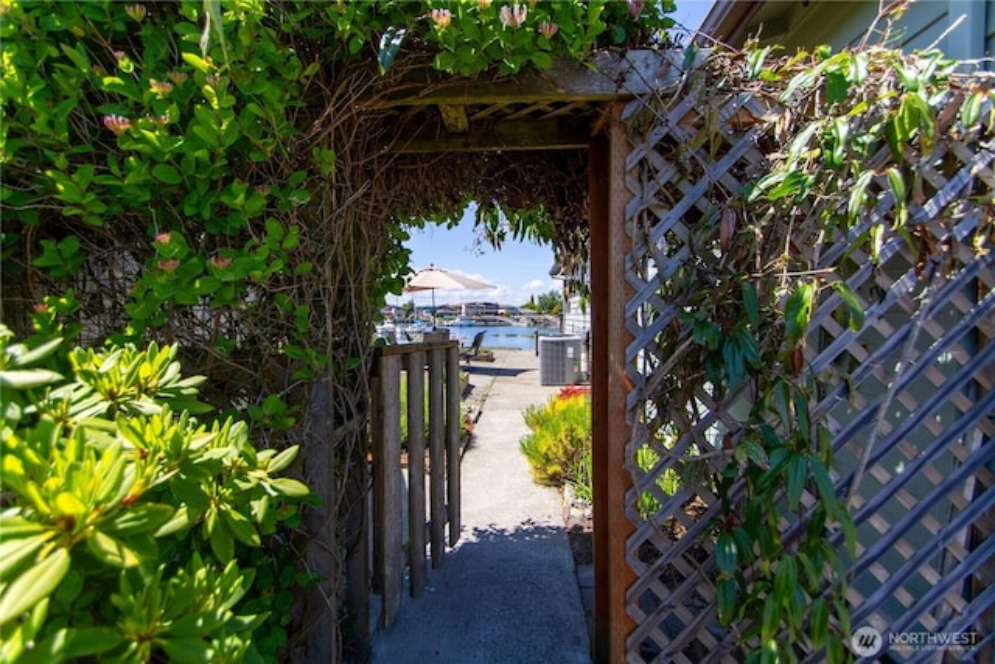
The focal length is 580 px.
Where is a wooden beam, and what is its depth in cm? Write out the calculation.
Pixel: (548, 81)
Edge pixels: (361, 103), (706, 53)
Size in the image = √((706 - 361)² + (103 - 53)²) = 349 px
Real size ≈ 124.9 cm
Depth = focal length × real size / size in the image = 580 × 124.9 / 349 = 207.6 cm
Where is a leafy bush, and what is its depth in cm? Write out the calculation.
Pixel: (560, 440)
Edge pixels: (558, 485), (565, 387)
Size in the image = √((565 - 558)² + (485 - 387)²) = 98 px
Real size ≈ 66.1 cm
Depth = focal length × real size / size in the image = 580 × 66.1 / 98 = 391.2 cm
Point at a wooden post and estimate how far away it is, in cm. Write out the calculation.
Pixel: (387, 485)
Edge pixels: (387, 355), (387, 625)
Size in the image = 625 - 355 = 270 px
Real size ≈ 118.0 cm
Depth = focal length × real size / size in the image = 580 × 118.0 / 270 = 253.5 cm
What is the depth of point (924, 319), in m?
1.942
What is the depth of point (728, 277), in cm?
196.6
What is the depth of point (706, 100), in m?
2.030
